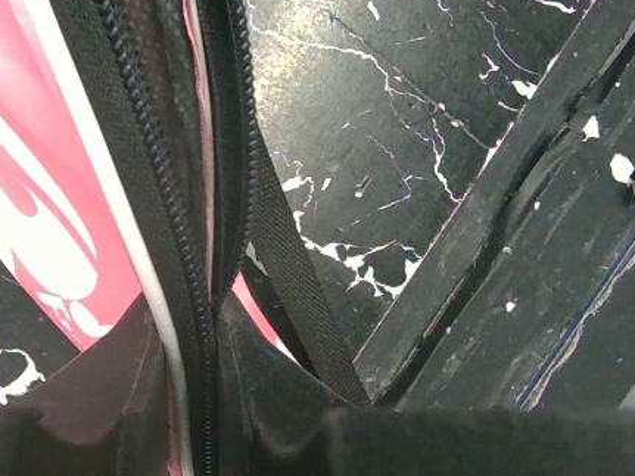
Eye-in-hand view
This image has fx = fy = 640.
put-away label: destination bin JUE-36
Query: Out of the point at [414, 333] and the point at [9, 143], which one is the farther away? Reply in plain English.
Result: Of the two, the point at [414, 333] and the point at [9, 143], the farther is the point at [414, 333].
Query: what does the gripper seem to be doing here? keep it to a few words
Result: handling a zippered bag
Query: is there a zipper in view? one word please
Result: yes
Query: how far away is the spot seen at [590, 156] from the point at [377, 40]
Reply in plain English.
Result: From the point at [377, 40] to the spot seen at [590, 156] it is 133 millimeters.
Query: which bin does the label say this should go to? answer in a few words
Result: bin JUE-36
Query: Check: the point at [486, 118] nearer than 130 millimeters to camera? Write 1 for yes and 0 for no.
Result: 0
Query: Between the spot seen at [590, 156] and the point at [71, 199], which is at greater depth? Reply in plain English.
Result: Of the two, the spot seen at [590, 156] and the point at [71, 199], the farther is the spot seen at [590, 156].
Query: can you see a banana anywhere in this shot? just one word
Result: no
